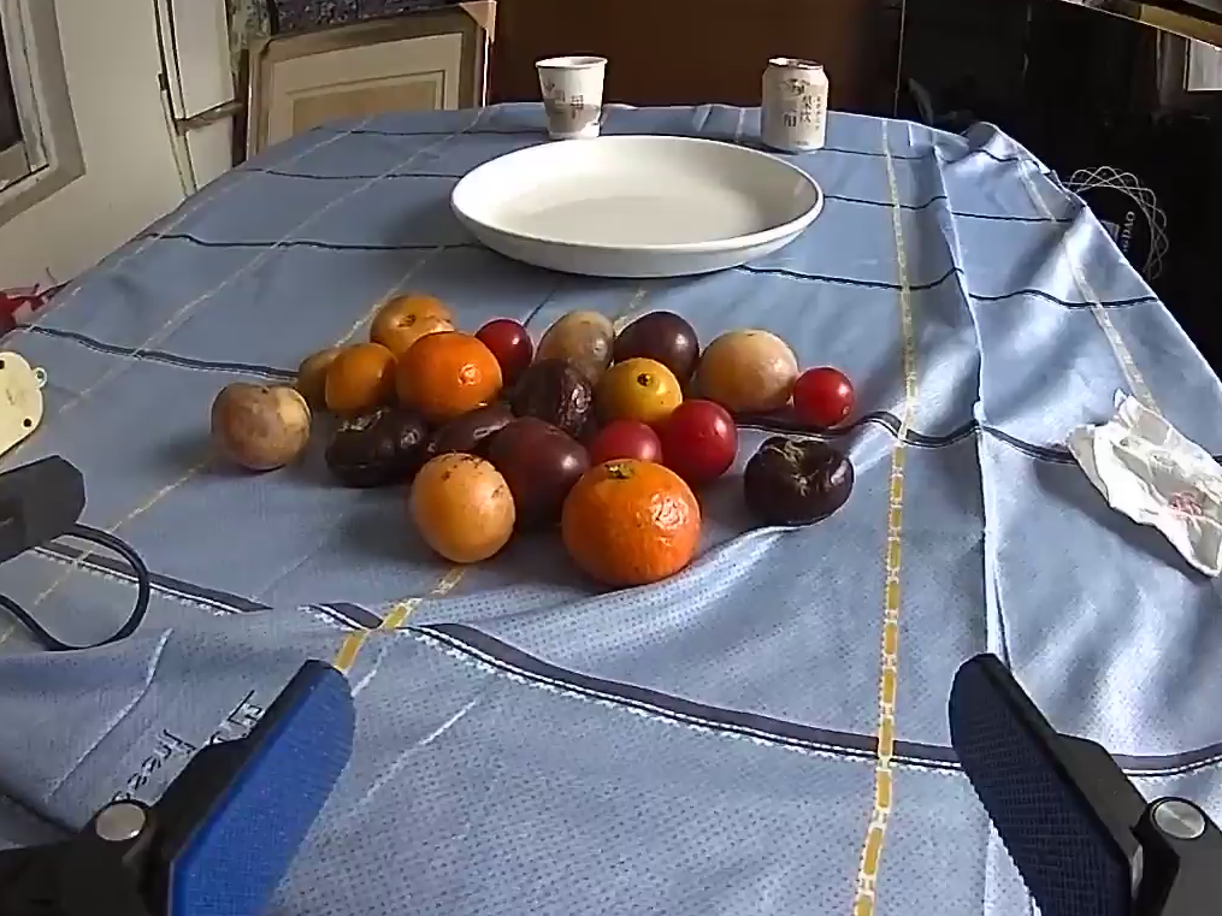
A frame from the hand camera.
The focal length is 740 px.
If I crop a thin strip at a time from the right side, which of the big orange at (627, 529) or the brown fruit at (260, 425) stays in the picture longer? The brown fruit
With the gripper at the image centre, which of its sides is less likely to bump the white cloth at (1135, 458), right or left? Left
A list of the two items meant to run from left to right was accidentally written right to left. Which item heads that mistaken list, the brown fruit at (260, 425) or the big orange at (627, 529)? The big orange
